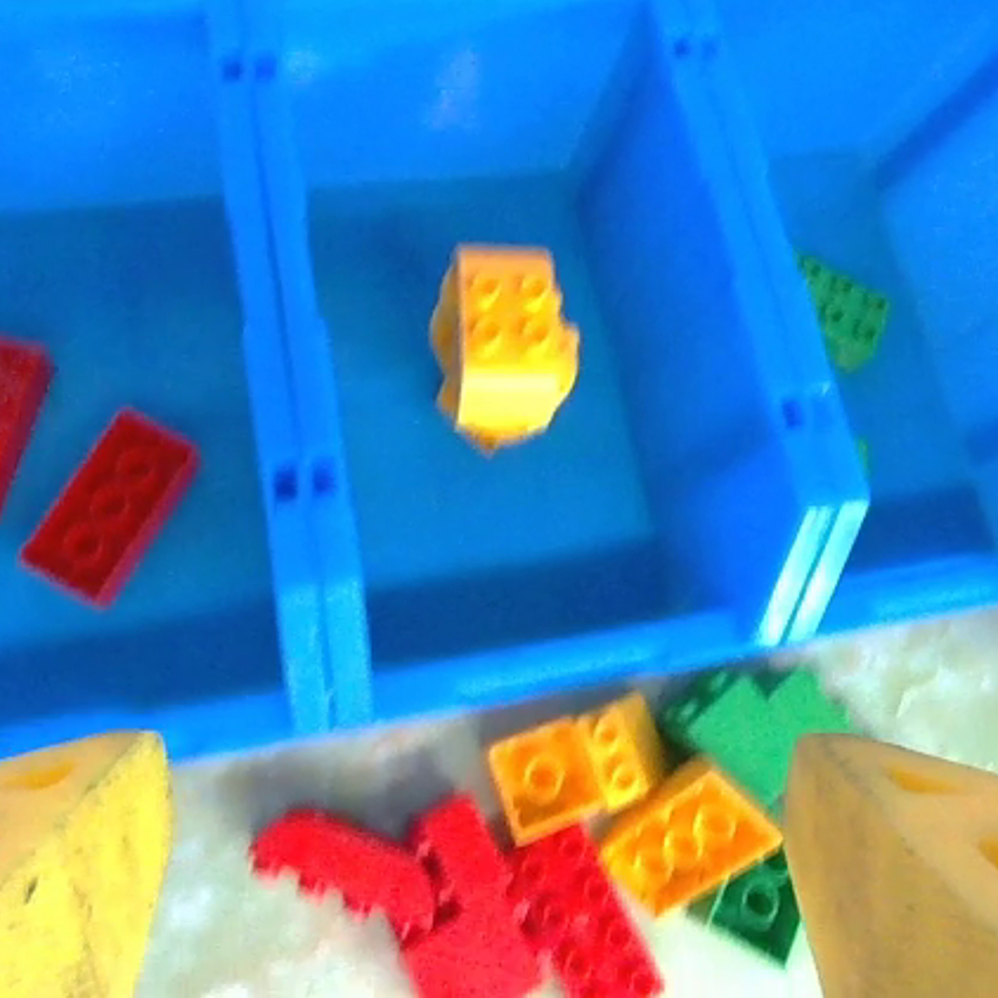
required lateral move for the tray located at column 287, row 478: left
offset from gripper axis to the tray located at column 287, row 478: 53 millimetres left, 65 millimetres down
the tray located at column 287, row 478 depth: 257 millimetres
